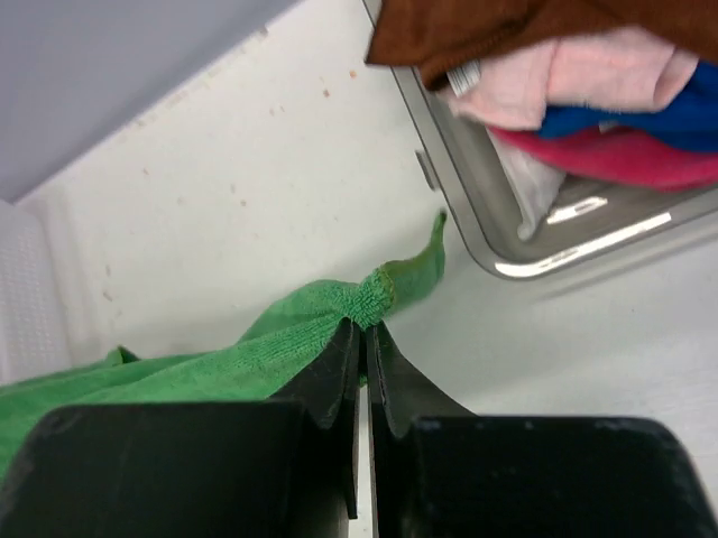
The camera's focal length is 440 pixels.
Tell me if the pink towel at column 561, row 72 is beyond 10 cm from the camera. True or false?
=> true
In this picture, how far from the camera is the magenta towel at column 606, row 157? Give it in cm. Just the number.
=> 32.6
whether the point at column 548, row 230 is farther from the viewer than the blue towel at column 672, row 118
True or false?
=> true
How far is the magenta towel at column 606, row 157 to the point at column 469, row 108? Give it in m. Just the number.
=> 0.109
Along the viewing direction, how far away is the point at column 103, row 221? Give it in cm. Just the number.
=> 64.4
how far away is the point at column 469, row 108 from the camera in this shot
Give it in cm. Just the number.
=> 34.3
